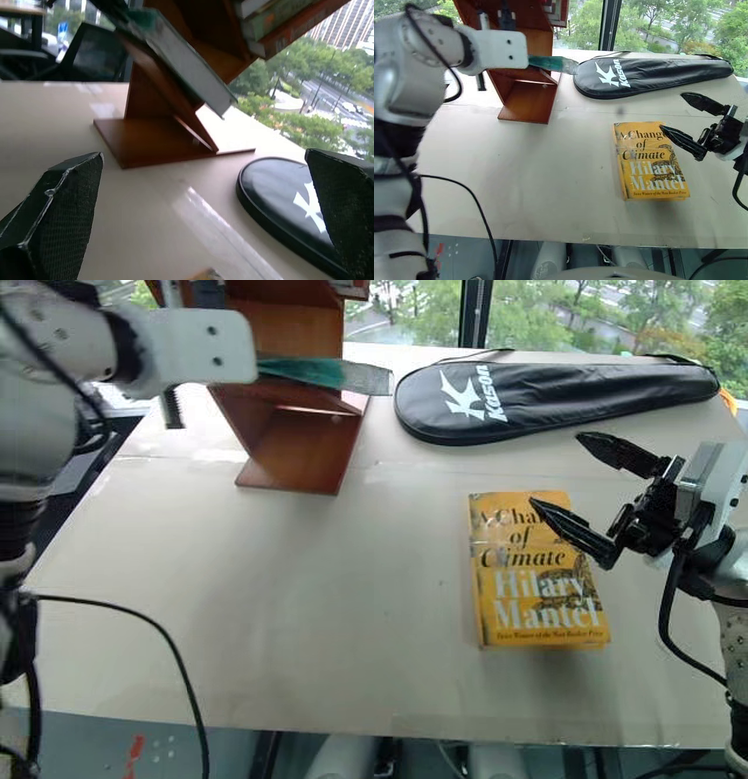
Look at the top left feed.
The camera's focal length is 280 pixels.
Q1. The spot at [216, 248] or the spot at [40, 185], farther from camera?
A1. The spot at [216, 248].

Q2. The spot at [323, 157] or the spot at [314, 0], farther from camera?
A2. The spot at [314, 0].

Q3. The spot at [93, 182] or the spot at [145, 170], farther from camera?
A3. The spot at [145, 170].

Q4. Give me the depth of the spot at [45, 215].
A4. ~2.5 inches.

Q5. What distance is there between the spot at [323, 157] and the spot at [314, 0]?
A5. ~15.1 inches.

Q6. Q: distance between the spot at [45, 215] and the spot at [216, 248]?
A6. ~10.5 inches.

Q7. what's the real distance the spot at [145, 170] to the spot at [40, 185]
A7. ~12.8 inches.

